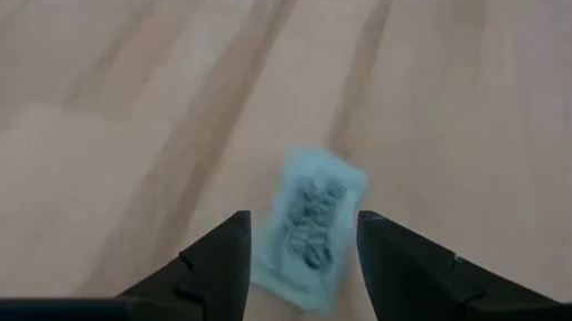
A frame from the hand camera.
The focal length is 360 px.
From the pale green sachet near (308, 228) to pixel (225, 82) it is 80 millimetres.
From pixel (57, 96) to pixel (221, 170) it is 86 millimetres.
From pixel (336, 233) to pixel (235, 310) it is 53 millimetres.
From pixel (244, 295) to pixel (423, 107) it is 113 millimetres.
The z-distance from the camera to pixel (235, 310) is 82 millimetres.
